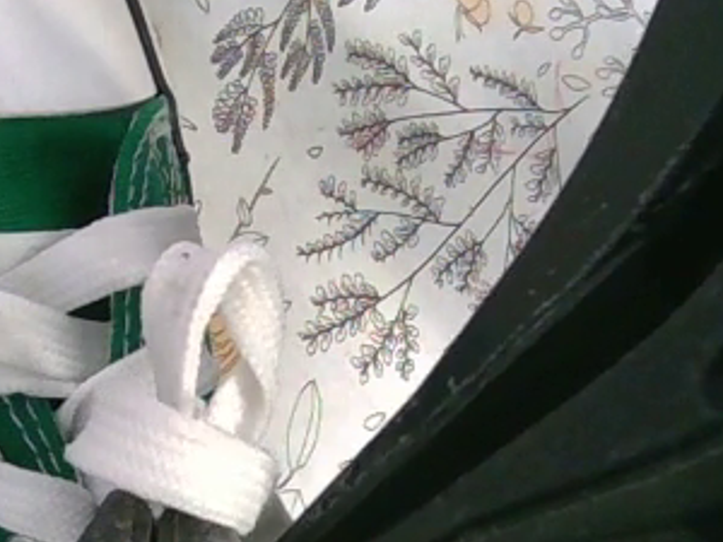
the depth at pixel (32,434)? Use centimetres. about 14.3 cm
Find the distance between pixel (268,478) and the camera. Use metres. about 0.129 m
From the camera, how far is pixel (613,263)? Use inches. about 4.9 in
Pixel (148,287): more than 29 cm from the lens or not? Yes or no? no
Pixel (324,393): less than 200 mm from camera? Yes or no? no
